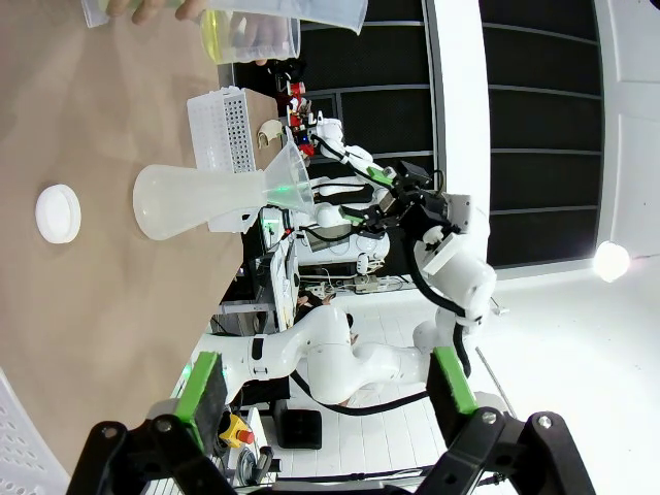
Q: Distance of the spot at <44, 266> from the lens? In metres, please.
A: 0.26
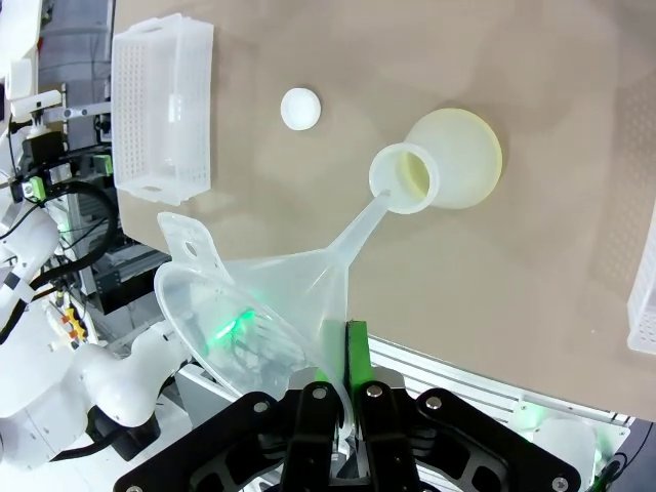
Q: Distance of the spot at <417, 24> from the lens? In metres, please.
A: 0.34
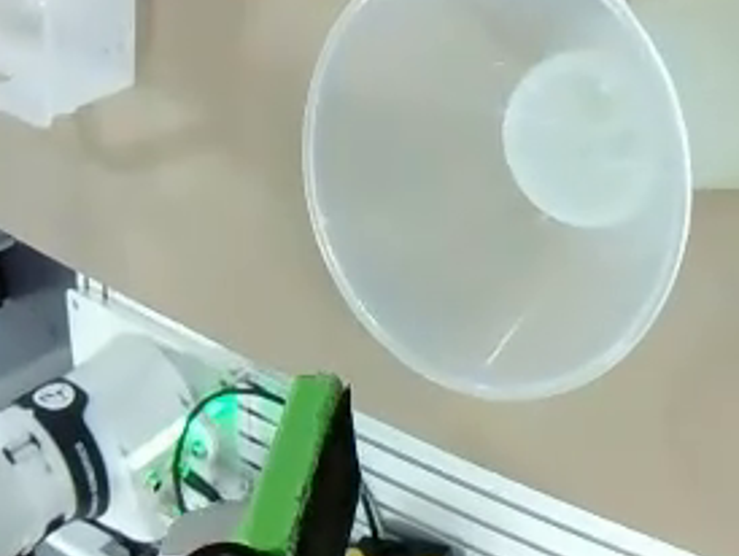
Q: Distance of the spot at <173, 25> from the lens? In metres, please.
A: 0.56
